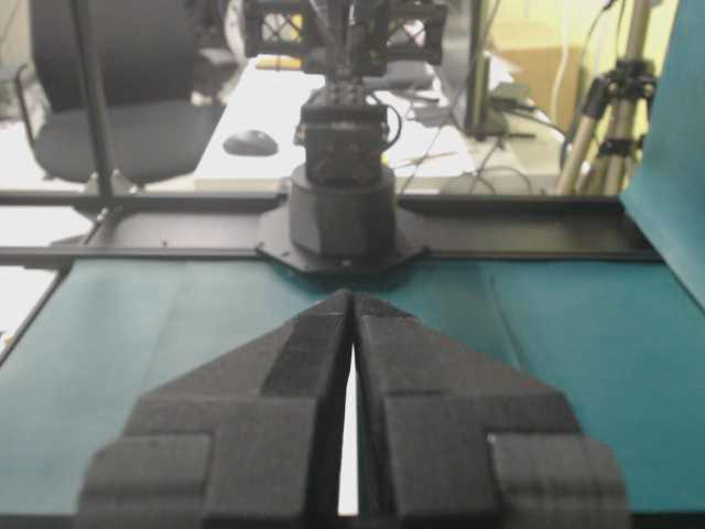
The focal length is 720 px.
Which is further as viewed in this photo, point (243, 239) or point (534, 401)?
point (243, 239)

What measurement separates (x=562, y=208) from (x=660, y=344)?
292 mm

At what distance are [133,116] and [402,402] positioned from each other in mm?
2028

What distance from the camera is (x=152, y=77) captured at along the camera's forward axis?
6.507 feet

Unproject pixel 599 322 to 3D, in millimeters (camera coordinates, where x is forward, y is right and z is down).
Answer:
(669, 235, 44)

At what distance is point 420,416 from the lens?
0.277ft

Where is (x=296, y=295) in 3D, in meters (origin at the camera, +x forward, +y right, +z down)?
(0.702, -0.050, 0.021)

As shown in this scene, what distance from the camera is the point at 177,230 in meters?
0.829

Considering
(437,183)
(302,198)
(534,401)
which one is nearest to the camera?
(534,401)

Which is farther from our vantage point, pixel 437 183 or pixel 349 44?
pixel 437 183

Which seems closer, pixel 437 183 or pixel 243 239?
pixel 243 239

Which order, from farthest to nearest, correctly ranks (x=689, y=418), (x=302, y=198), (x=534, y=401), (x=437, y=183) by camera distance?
(x=437, y=183) > (x=302, y=198) > (x=689, y=418) > (x=534, y=401)

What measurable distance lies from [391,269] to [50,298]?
1.108 ft

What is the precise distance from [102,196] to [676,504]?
69.6 centimetres

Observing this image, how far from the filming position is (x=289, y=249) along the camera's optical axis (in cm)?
75.4

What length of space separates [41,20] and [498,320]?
5.290 feet

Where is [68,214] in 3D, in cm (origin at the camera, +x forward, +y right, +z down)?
(86.7, -33.8, -7.3)

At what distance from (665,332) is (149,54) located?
167.0 cm

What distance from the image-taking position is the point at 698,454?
1.701 feet

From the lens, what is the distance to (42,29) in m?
1.817

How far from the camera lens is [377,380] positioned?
10.2 cm

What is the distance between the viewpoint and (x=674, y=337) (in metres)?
0.649

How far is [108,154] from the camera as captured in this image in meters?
0.852
